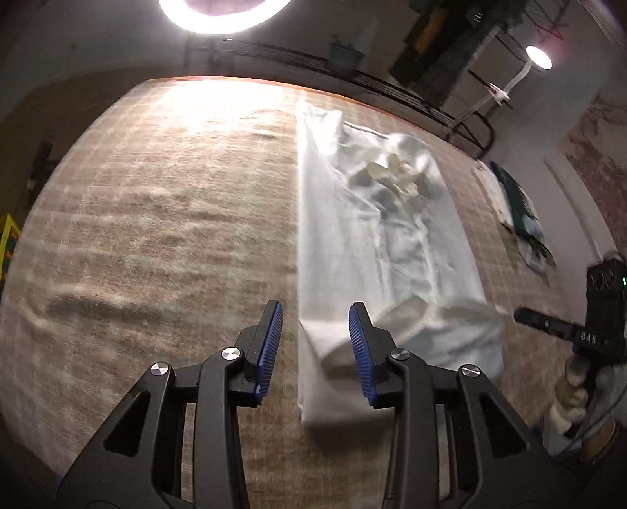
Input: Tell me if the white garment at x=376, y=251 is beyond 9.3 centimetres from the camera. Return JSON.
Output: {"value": true}
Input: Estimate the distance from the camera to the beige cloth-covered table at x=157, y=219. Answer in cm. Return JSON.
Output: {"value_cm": 18.7}
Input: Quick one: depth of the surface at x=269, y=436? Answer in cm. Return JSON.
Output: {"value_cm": 12.8}
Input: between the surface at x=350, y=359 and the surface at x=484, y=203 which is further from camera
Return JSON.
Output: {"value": "surface at x=484, y=203"}
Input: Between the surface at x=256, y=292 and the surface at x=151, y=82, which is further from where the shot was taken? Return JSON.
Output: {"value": "surface at x=151, y=82"}
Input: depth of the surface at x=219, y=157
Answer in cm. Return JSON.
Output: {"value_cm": 24.3}
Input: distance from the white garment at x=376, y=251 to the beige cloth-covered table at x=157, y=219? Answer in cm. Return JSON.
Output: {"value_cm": 21.1}
